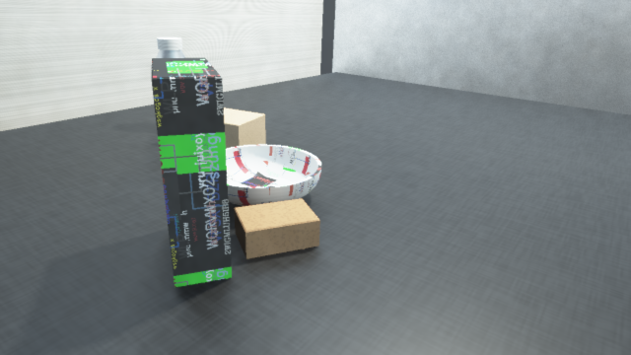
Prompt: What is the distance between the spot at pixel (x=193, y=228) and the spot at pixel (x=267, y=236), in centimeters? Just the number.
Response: 5.8

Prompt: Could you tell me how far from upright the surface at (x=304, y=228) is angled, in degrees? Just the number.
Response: 1

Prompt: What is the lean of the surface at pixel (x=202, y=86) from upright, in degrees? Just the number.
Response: 0

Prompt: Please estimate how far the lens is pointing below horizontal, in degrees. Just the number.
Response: 23

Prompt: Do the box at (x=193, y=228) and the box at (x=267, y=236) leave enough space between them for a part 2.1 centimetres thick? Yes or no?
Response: No

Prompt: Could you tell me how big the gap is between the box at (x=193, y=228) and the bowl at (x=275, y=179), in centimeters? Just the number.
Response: 0.8

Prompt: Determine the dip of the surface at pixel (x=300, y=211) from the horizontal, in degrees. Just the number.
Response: 0

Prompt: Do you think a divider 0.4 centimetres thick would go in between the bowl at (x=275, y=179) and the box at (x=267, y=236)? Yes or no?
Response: Yes

